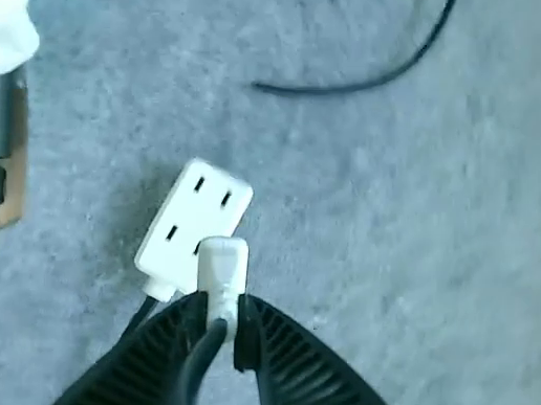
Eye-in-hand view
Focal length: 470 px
**Question:** How far apart are the grey bench @ x=435, y=276 and the white two-prong plug @ x=222, y=263 in real space, point to point?
[a] 5.5 inches [b] 2.7 inches
**Answer:** a

**Question:** How far apart are the white outlet block @ x=186, y=218 and the point at x=479, y=100 in real space, point to point?
[a] 1.4 inches [b] 5.9 inches [c] 2.9 inches
**Answer:** b

**Question:** How far apart are the point at x=33, y=274 and the point at x=73, y=96 in real space, point to point?
[a] 7.5 inches [b] 4.5 inches [c] 2.8 inches
**Answer:** c

**Question:** How far apart are the point at x=448, y=225 and the point at x=207, y=30 in real space, point to point?
[a] 5.7 inches [b] 11.0 inches
**Answer:** a

**Question:** How far apart are the point at x=182, y=74 and the point at x=134, y=307 in real space, point to point?
[a] 12.8 inches [b] 7.0 inches [c] 3.8 inches [d] 2.1 inches
**Answer:** c

**Question:** Could you estimate how far the white two-prong plug @ x=222, y=263 is from the camera?
[a] 8.7 inches [b] 5.2 inches
**Answer:** b

**Question:** From where this photo was taken, how far away is the point at x=134, y=307?
[a] 14.8 inches [b] 7.6 inches [c] 28.7 inches
**Answer:** b

